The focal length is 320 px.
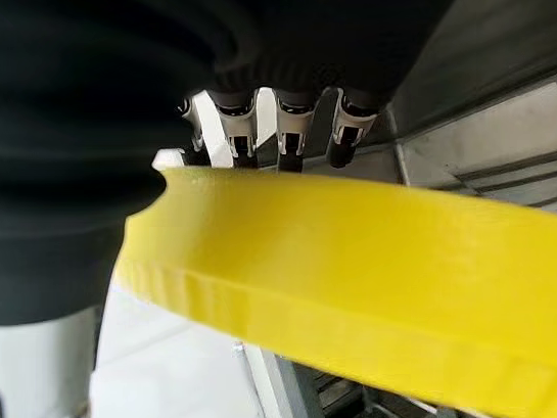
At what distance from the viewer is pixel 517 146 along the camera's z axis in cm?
32.0

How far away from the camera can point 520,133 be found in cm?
31.3

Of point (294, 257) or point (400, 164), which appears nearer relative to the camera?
point (294, 257)

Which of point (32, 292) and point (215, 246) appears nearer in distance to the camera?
point (32, 292)

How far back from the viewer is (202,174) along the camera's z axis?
95 millimetres

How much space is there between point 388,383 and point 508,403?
0.089ft

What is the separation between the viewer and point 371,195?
78mm

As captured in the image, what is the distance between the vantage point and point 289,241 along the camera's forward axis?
0.262 ft

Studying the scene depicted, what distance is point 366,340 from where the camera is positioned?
0.08 meters

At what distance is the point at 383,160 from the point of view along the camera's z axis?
0.42 meters

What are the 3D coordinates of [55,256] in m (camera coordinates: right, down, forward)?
(-0.040, 0.008, 0.055)

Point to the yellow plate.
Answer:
[382, 273]

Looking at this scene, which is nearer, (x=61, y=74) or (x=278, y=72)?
(x=61, y=74)

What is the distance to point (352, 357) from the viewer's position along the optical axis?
0.08 meters

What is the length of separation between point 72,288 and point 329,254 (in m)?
0.06

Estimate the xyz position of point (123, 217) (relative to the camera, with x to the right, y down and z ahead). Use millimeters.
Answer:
(-31, 2, 63)

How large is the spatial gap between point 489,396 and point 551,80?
286 millimetres

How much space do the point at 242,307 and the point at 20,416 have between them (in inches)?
2.13
